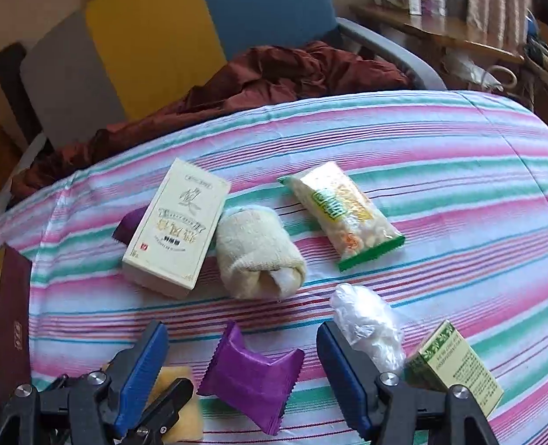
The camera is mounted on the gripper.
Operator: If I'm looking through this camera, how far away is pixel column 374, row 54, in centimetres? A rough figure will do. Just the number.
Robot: 54
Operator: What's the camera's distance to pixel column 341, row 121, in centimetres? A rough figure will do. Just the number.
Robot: 31
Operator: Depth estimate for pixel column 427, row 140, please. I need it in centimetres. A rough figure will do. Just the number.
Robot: 27
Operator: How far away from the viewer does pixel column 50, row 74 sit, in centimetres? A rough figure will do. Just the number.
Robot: 60
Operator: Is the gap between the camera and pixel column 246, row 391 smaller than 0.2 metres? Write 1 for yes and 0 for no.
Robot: 1
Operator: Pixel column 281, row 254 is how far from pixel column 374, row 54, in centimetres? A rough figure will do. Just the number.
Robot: 63
